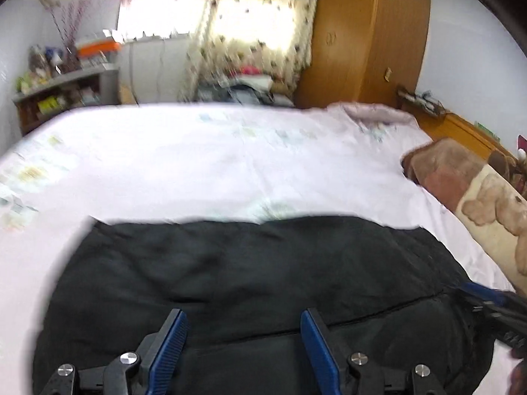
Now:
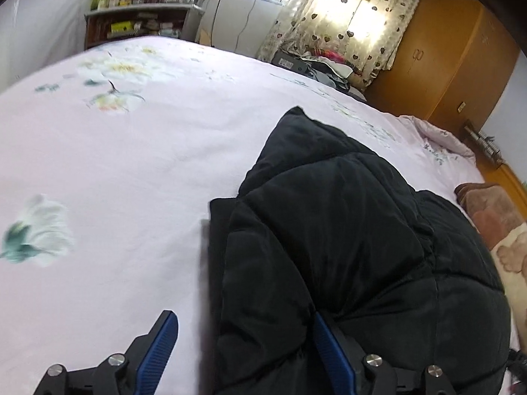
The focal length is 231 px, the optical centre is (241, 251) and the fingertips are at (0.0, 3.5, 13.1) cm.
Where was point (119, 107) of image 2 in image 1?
[18, 226]
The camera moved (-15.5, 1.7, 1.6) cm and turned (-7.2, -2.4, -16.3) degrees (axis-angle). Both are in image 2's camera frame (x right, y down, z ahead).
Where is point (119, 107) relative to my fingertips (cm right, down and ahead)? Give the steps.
Match in image 1: (18, 226)
Lens distortion: too large to triangulate
Depth ≈ 20.9 cm
Right of the camera ≈ -14.8 cm
Down from the camera ≈ -17.5 cm
Offset = (right, down, depth) - fingertips = (-14.8, -17.5, 20.9) - (0.0, 3.5, 13.1) = (-14.8, -21.0, 7.8) cm
Between the fingers? no
